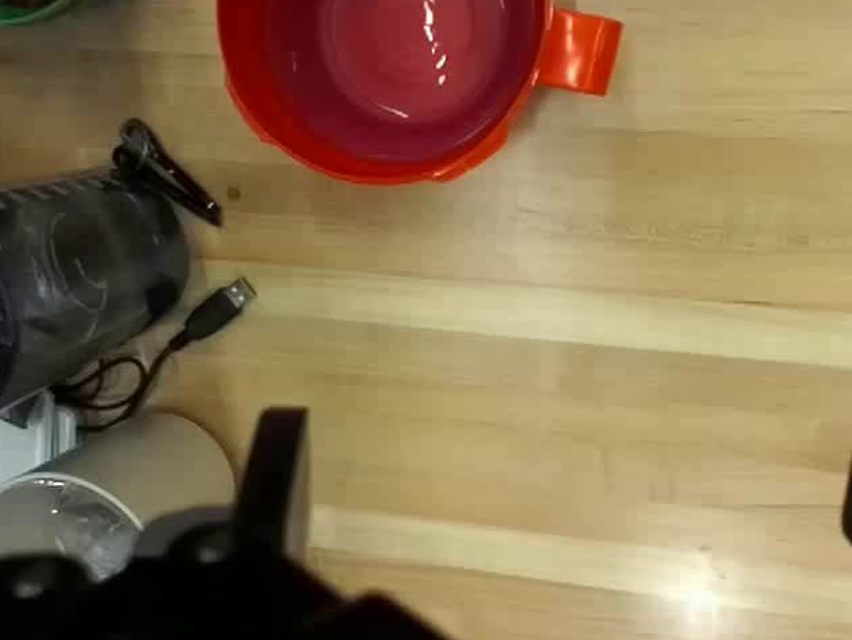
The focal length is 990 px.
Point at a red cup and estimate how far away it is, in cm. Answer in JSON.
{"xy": [396, 30], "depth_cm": 47.0}
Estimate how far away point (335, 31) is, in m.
0.475
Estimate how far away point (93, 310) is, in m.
0.429
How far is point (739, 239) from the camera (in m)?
0.466
